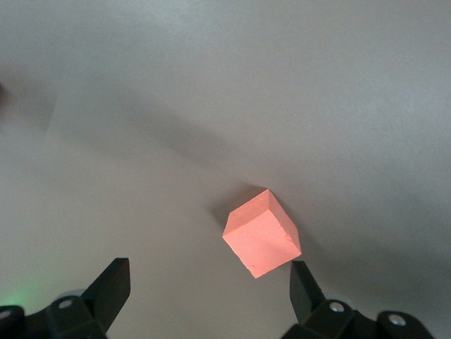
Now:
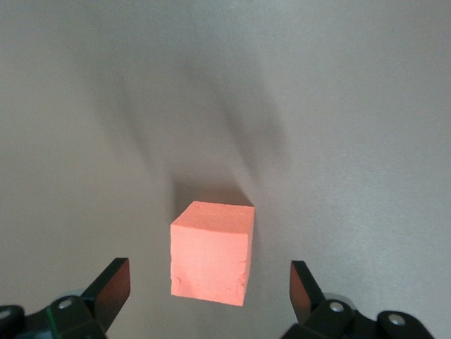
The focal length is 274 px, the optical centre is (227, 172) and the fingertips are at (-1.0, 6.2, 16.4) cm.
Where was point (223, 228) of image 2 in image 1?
[253, 216]
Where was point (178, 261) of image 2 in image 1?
[243, 255]
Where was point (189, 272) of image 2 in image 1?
[255, 257]
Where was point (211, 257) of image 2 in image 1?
[260, 238]
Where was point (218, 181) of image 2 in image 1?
[234, 189]
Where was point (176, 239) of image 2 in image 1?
[232, 243]
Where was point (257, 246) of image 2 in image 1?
[289, 210]
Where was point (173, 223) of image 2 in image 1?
[223, 234]
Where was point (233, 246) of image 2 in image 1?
[267, 222]
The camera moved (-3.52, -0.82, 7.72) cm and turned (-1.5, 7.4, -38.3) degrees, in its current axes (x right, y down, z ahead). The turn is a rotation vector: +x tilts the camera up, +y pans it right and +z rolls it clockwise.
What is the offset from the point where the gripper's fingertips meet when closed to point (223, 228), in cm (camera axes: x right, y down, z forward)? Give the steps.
Match in image 1: (253, 216)
Lens distortion: small
Corrected for the turn = (253, 216) rotated by (1.5, -7.4, 38.3) degrees = (190, 205)
Parallax in x = 190 − 223 = -33 px
Pixels from centre = 190 − 227 = -37 px
Depth = (focal length × move right − pixels from centre × move ahead) / parallax = (274 × (-3.52) − (-37) × 7.72) / (-33) = (-964.48 − (-285.64)) / (-33) = -678.84 / (-33) = 20.6 cm
Right of the camera = (x − centre x) × depth / focal length = (223 − 227) × 20.6 / 274 = -0.3 cm
Down from the camera = (y − centre y) × depth / focal length = (228 − 172) × 20.6 / 274 = 4.2 cm
From the fingertips = (right, down, depth) − fingertips = (-0.3, 4.2, 20.6) − (-1.0, 6.2, 16.4) = (0.7, -2.0, 4.2) cm
Would the fingertips close on that exact spot? no
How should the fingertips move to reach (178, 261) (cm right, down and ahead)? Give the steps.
Match in image 1: (243, 255)
Lens distortion: small
Corrected for the turn = (243, 255) rotated by (1.5, -7.4, 38.3) degrees = (157, 229)
Parallax in y = 229 − 261 = -32 px
Pixels from centre = 229 − 172 = 57 px
Depth = (focal length × move down − pixels from centre × move ahead) / parallax = (274 × (-0.82) − 57 × 7.72) / (-32) = (-224.68 − 440.04) / (-32) = -664.72 / (-32) = 20.8 cm
Right of the camera = (x − centre x) × depth / focal length = (178 − 227) × 20.8 / 274 = -3.7 cm
Down from the camera = (y − centre y) × depth / focal length = (261 − 172) × 20.8 / 274 = 6.8 cm
From the fingertips = (right, down, depth) − fingertips = (-3.7, 6.8, 20.8) − (-1.0, 6.2, 16.4) = (-2.7, 0.6, 4.4) cm
Would the fingertips close on that exact spot? no
